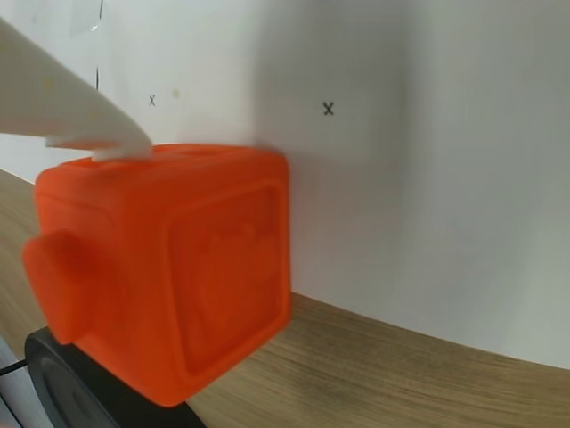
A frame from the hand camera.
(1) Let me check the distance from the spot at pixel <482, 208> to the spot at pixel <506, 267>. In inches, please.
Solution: 0.9 inches
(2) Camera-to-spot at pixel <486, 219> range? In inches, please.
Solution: 4.4 inches
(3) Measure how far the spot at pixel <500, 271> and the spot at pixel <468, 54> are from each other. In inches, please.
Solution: 2.7 inches
